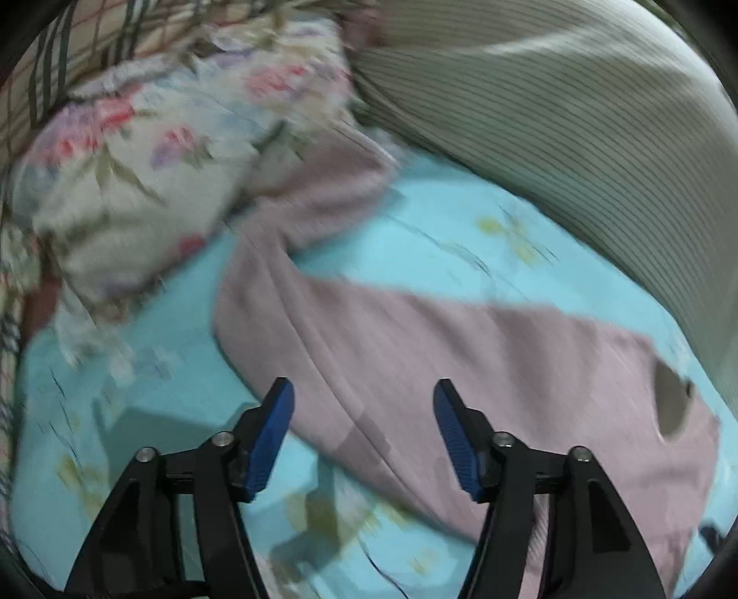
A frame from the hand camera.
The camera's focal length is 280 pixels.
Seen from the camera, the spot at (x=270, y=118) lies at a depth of 19.0 cm.
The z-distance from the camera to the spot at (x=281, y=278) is 21.4 cm.
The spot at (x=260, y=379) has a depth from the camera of 17.4 cm.
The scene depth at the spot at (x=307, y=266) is 22.6 cm.
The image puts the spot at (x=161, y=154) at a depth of 14.9 cm.
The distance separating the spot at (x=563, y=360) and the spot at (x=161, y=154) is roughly 35.8 cm.
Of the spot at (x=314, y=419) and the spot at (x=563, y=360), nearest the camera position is the spot at (x=314, y=419).
